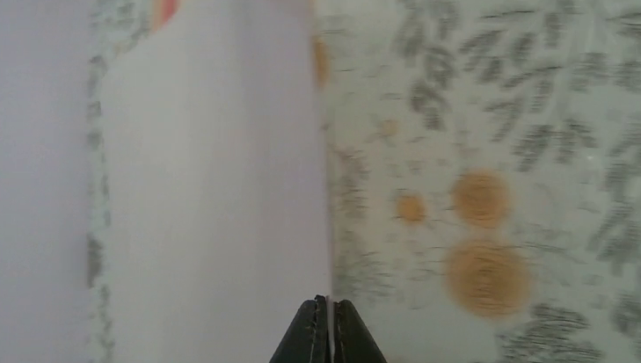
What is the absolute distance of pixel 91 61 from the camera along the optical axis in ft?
1.28

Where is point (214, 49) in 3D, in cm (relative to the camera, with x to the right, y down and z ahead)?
(-8.2, -10.3, 29.7)

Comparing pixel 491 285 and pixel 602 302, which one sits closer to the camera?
pixel 602 302

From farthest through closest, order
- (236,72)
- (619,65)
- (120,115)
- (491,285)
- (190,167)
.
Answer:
(120,115) → (190,167) → (236,72) → (491,285) → (619,65)

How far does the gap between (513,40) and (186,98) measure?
242mm

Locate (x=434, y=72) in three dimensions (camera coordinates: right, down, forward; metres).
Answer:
(0.063, -0.060, 0.210)

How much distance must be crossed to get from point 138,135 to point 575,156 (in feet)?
1.10

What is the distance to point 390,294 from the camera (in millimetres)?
225

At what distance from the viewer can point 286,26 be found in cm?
26.2

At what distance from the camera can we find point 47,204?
0.37 meters

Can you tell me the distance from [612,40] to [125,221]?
0.39 m

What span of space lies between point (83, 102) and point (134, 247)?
0.16 m

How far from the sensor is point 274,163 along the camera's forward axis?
270mm

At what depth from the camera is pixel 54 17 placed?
0.36 meters

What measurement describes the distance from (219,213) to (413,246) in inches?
6.15

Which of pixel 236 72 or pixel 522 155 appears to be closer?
pixel 522 155

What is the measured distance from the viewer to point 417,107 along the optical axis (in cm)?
21.6

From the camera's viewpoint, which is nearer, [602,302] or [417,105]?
[602,302]

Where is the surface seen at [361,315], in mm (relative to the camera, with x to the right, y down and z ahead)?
(26, 83, 235)

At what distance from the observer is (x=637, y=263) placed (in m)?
0.17

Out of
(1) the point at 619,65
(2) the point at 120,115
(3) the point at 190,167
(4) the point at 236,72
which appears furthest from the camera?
(2) the point at 120,115

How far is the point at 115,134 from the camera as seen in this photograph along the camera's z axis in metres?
0.37

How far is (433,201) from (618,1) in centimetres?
12.3
